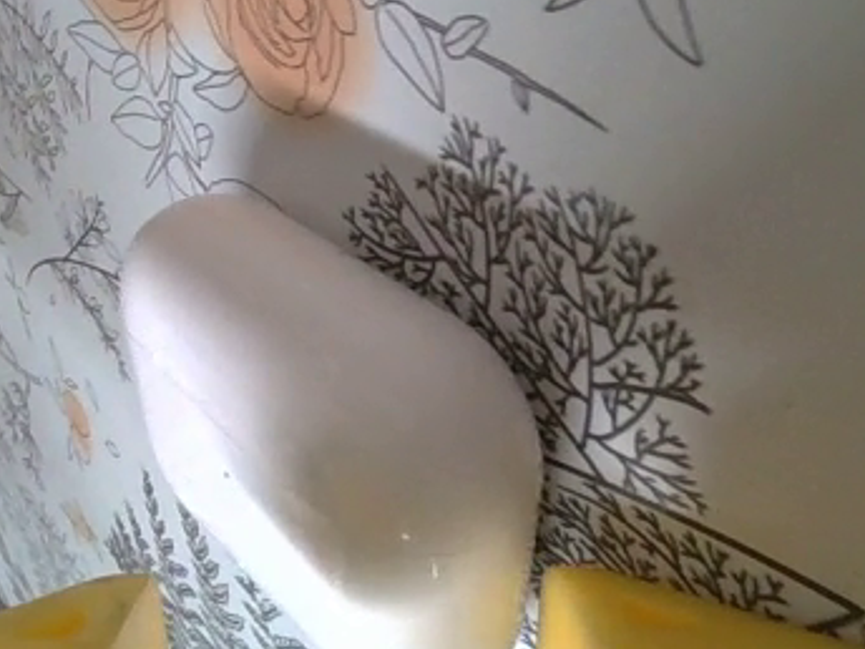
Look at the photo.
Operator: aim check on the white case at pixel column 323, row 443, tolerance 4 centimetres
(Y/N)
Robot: Y
